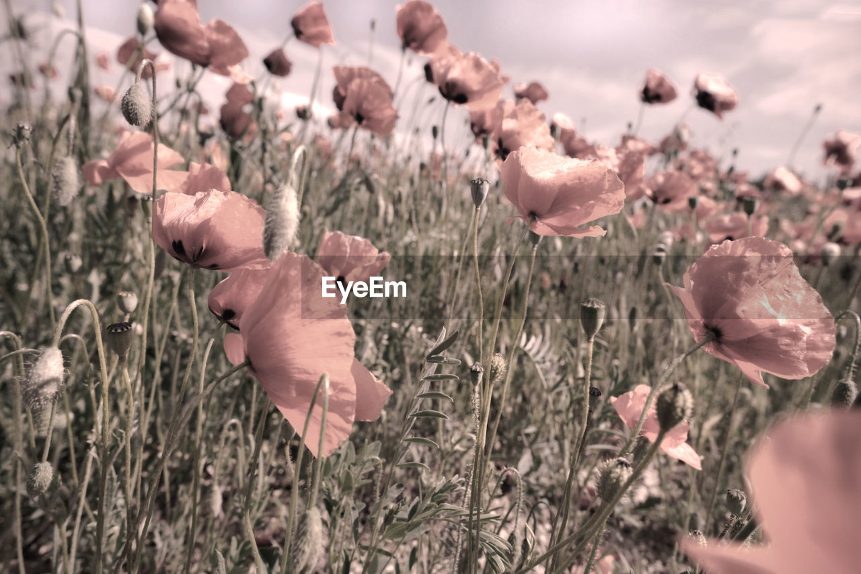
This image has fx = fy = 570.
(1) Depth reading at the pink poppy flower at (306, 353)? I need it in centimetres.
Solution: 17.6
